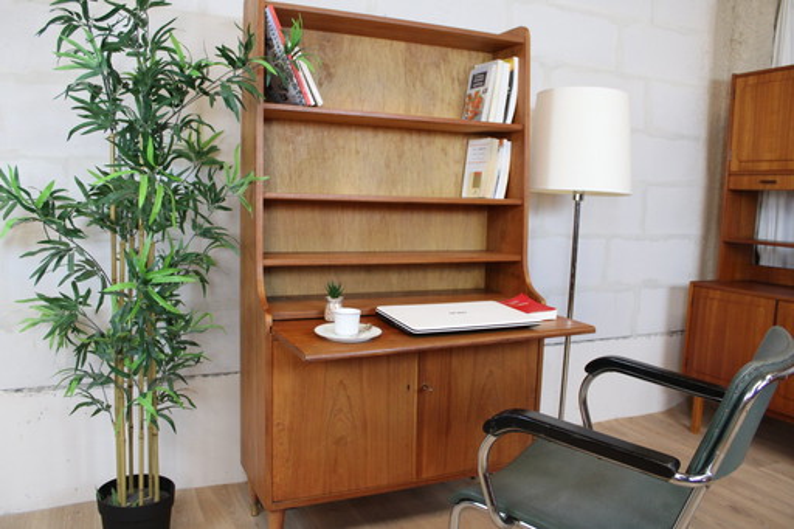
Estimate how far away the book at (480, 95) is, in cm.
239.6
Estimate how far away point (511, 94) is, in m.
2.35
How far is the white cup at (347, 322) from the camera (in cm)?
178.8
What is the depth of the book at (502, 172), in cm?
239.6
